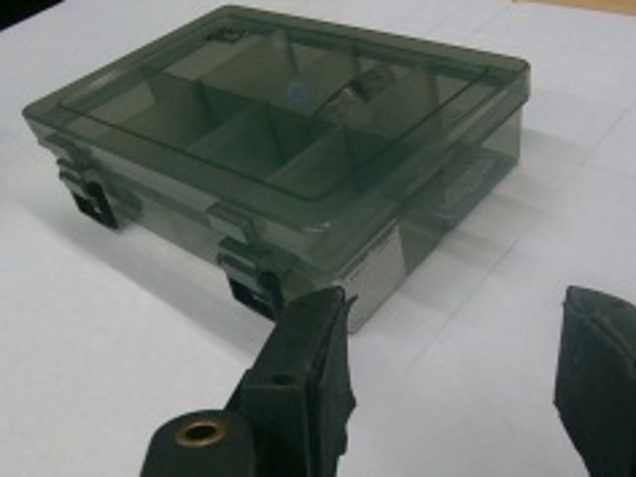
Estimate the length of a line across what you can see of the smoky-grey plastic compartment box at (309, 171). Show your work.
Actual span: about 20.5 cm
Endpoints: (29, 119), (476, 203)
Apparent span = sqrt((476 - 29)^2 + (203 - 119)^2) = 455 px
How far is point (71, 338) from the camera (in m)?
0.237
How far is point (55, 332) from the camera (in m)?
0.240
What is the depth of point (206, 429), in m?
0.072
